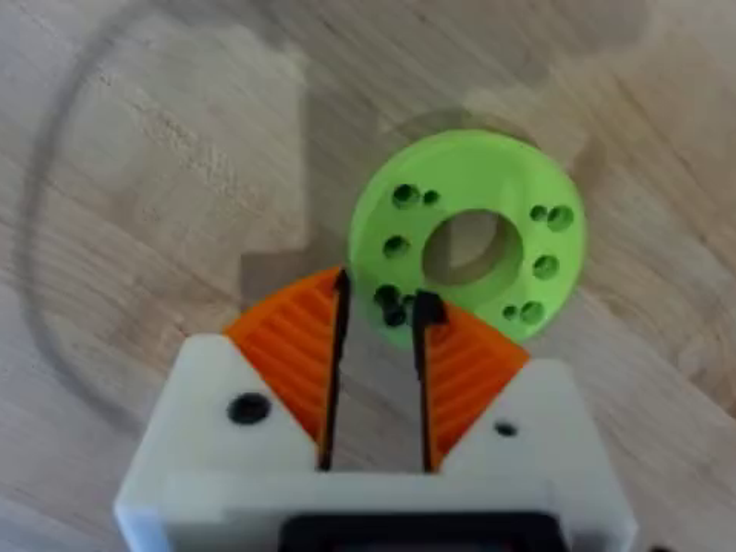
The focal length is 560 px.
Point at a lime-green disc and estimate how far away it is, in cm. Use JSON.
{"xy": [463, 170], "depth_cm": 19.2}
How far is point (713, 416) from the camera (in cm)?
26.9
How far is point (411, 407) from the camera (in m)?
0.248
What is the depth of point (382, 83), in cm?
19.7
